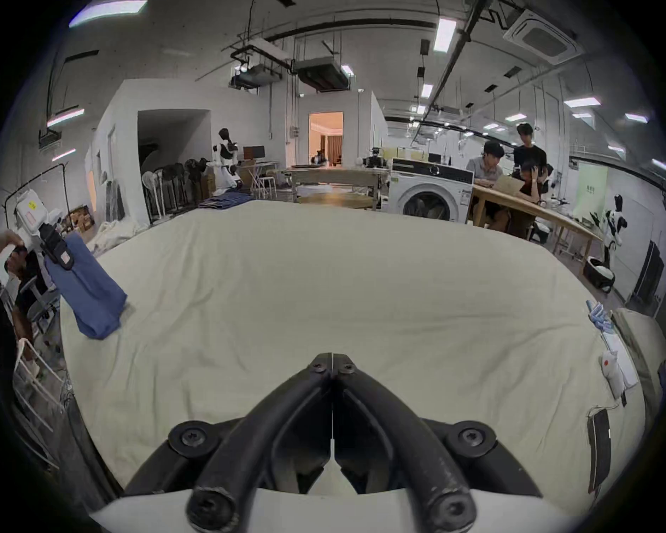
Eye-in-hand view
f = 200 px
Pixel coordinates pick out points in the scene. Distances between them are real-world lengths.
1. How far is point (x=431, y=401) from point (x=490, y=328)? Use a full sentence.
The segment joining point (x=431, y=401) and point (x=490, y=328) has a length of 188 millimetres.
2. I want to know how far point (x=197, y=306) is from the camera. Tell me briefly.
The depth of point (x=197, y=306) is 306 millimetres.
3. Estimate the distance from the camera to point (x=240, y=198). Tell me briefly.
Along the camera's viewing axis, point (x=240, y=198) is 1035 millimetres out.
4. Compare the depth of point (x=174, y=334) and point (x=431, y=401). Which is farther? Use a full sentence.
In terms of distance to the camera, between point (x=174, y=334) and point (x=431, y=401) the larger belongs to point (x=174, y=334).
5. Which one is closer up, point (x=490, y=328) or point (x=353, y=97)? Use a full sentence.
Comparing point (x=490, y=328) and point (x=353, y=97), the smaller distance from the camera belongs to point (x=490, y=328).
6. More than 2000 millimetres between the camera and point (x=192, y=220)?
Nope.
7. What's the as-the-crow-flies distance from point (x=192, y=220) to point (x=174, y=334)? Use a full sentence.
The segment joining point (x=192, y=220) and point (x=174, y=334) has a length of 723 millimetres.
